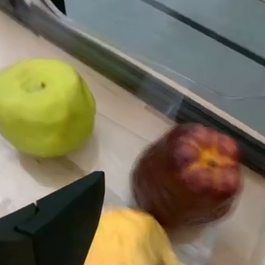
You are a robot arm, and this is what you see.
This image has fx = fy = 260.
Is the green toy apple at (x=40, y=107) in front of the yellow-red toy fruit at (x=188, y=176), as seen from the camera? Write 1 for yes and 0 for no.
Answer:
0
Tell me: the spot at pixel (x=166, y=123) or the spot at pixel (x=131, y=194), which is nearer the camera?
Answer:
The spot at pixel (x=131, y=194)
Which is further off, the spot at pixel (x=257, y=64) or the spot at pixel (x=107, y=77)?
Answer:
The spot at pixel (x=257, y=64)
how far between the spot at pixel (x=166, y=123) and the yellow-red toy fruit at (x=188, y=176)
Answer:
12.4 centimetres
